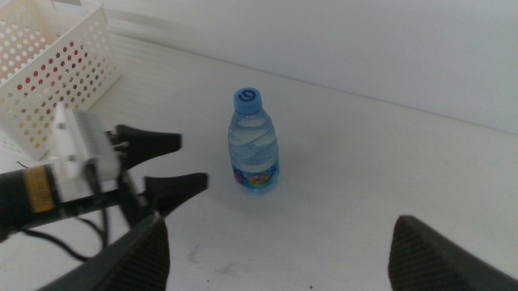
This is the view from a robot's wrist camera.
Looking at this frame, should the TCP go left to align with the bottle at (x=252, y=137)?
Yes.
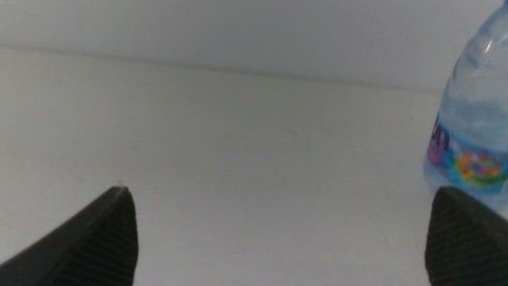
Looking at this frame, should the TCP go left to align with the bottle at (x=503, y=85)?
No.
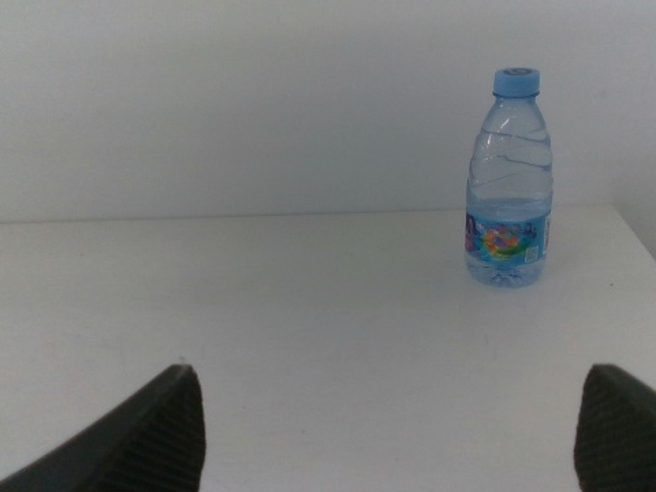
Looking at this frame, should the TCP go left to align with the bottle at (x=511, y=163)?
No.
